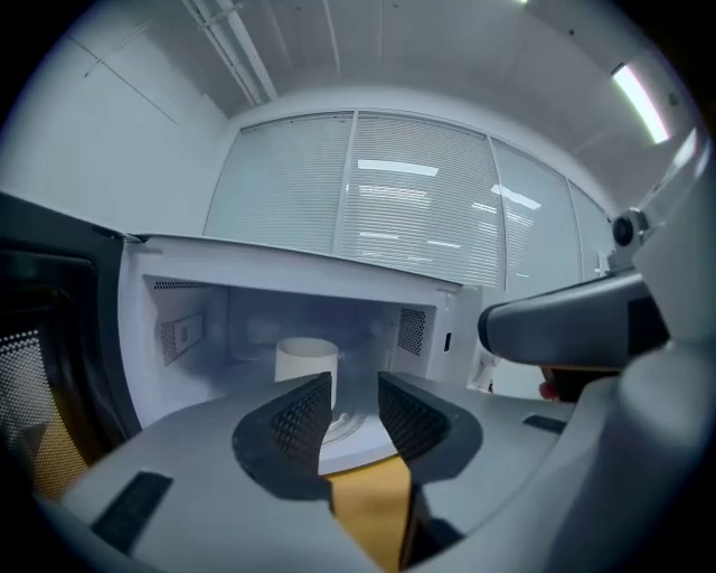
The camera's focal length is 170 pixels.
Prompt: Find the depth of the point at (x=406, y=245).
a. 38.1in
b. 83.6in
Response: a.

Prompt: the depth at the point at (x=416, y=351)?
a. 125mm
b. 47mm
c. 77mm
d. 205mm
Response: d.

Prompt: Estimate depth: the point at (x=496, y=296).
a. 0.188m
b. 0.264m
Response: a.

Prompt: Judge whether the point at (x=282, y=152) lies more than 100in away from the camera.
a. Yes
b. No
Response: b.

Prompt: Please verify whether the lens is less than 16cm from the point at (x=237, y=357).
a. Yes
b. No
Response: b.

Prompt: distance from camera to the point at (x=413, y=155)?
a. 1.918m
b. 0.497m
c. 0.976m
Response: c.

